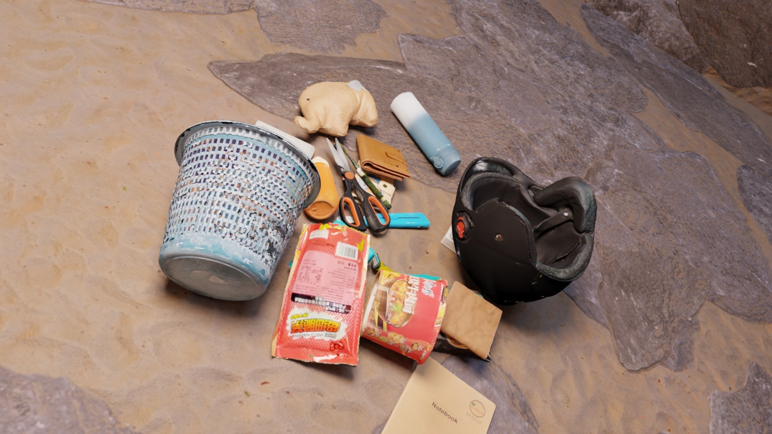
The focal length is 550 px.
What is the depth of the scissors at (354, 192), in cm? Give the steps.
Opposite edges: (326, 140), (388, 228)
Physical size across the view ~ 20.7 cm
Apparent size = sqrt((388 - 326)**2 + (228 - 140)**2) = 108 px
Distance = focal length * physical size / apparent size = 550 * 20.7 / 108 = 105.4 cm
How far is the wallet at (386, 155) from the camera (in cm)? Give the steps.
Opposite edges: (357, 152), (410, 174)
Physical size across the view ~ 11.8 cm
Apparent size = sqrt((410 - 357)**2 + (174 - 152)**2) = 57 px
Distance = focal length * physical size / apparent size = 550 * 11.8 / 57 = 113.9 cm
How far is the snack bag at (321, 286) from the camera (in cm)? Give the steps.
Opposite edges: (330, 223), (313, 362)
Physical size across the view ~ 21.0 cm
Apparent size = sqrt((330 - 313)**2 + (362 - 223)**2) = 140 px
Distance = focal length * physical size / apparent size = 550 * 21.0 / 140 = 82.5 cm
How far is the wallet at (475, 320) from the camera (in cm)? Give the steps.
Opposite edges: (445, 300), (499, 323)
Physical size across the view ~ 9.8 cm
Apparent size = sqrt((499 - 445)**2 + (323 - 300)**2) = 59 px
Distance = focal length * physical size / apparent size = 550 * 9.8 / 59 = 91.4 cm
